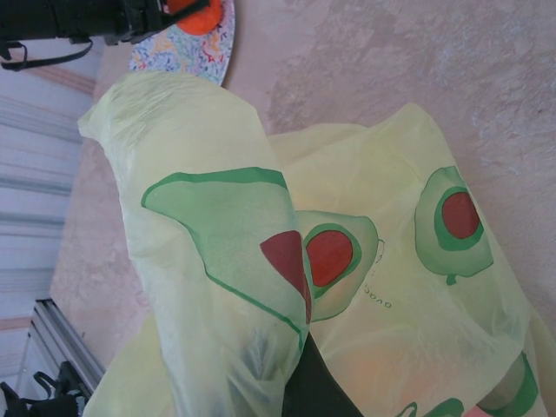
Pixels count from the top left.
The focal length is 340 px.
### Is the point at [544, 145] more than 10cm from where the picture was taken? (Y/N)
Y.

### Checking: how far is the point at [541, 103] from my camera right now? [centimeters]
20.6cm.

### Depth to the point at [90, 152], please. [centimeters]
63.8cm.

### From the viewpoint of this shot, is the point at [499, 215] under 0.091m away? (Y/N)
N.

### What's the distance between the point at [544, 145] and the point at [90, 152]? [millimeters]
672mm.

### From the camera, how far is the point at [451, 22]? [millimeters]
246mm.

